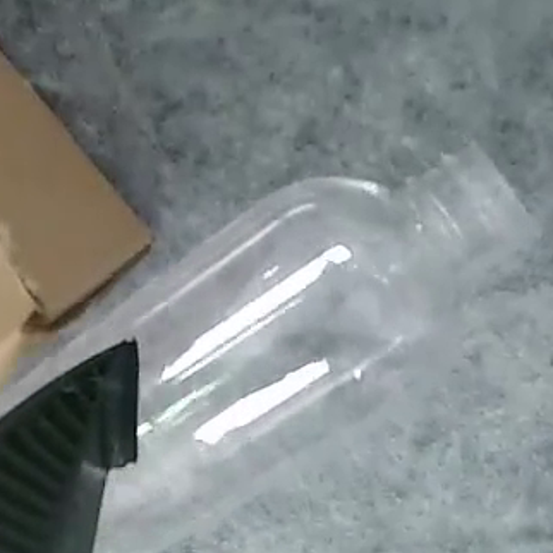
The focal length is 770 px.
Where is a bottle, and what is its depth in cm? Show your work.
Pixel: (289, 311)
Endpoints: (143, 290), (320, 439)
Apparent size = √((320 - 143)² + (439 - 290)²) = 231 px
Real size ≈ 4.9 cm
Depth = focal length · real size / apparent size = 770 · 4.9 / 231 = 16.3 cm
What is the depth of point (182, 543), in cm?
18.0
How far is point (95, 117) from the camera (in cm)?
15.8
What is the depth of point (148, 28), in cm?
15.2
